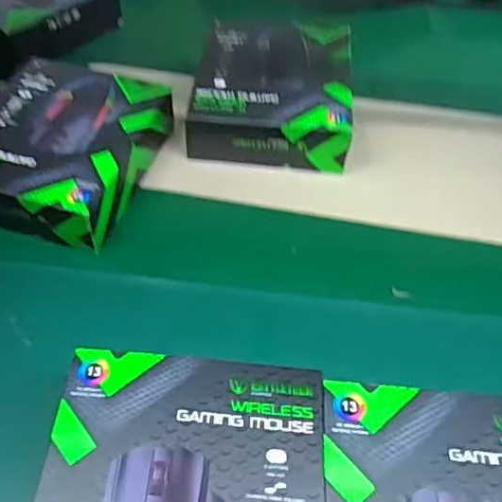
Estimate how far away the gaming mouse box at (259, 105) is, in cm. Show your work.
Opposite edges: (190, 96), (353, 96)
Real size: about 17.1 cm
Size in pixels = 353 - 190 = 163 px
Focal length: about 570 px
Depth = focal length * real size / size in pixels = 570 * 17.1 / 163 = 59.8 cm
